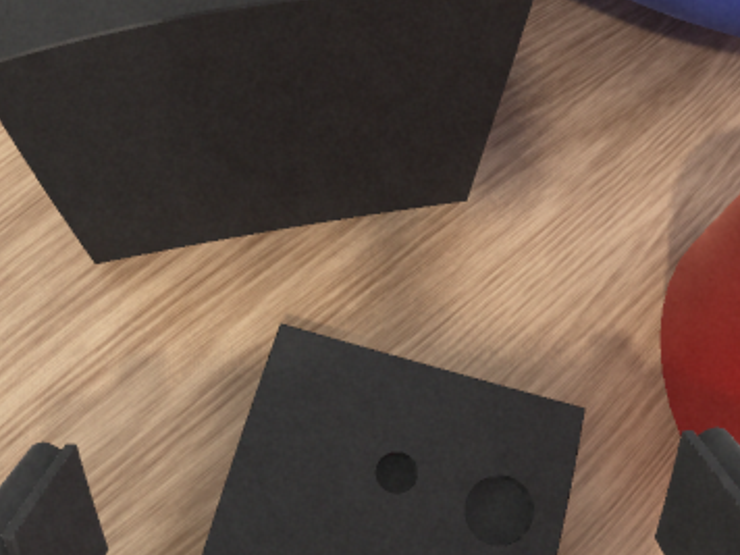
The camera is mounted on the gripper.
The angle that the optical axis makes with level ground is 64 deg.
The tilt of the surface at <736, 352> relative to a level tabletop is 90 deg.
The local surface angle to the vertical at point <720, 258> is 0 deg.
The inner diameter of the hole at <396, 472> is 1.0 cm.
